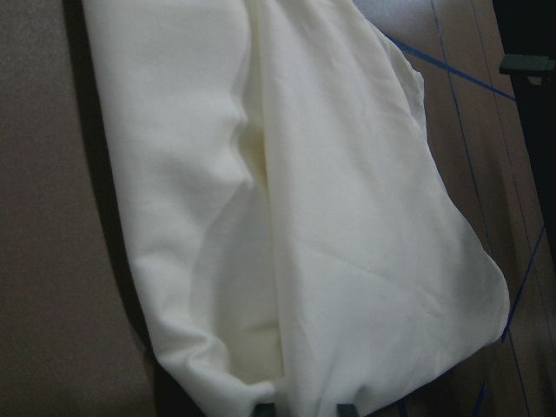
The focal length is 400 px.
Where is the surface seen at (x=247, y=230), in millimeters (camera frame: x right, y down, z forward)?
(-13, 8, 172)

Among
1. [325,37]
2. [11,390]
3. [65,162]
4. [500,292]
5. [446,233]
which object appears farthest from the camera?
[500,292]

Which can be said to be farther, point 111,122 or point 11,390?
point 111,122

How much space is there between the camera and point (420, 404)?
0.322 metres

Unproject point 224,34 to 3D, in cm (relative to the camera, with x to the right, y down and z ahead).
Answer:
(-2.4, -7.9, 18.0)

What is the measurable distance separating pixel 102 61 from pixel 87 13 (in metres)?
0.019

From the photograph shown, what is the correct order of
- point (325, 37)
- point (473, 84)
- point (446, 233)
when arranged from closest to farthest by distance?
point (325, 37)
point (446, 233)
point (473, 84)

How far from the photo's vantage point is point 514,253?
765 mm

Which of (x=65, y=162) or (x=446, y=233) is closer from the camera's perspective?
(x=65, y=162)

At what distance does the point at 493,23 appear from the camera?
3.863ft

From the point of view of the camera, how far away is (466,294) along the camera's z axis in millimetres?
311

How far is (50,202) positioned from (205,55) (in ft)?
0.287

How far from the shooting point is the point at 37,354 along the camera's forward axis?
0.395ft

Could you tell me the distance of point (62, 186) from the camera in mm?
135

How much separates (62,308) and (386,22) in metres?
0.422

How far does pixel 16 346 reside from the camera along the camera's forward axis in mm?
117

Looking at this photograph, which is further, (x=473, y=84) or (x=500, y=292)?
(x=473, y=84)

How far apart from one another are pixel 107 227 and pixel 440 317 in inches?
9.06

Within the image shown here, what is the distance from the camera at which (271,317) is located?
0.562 ft

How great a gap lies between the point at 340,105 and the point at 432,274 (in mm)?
136

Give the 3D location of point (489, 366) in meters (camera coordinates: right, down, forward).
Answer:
(0.260, 0.192, 0.497)

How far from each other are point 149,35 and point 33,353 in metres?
0.118

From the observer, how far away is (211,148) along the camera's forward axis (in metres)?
0.164
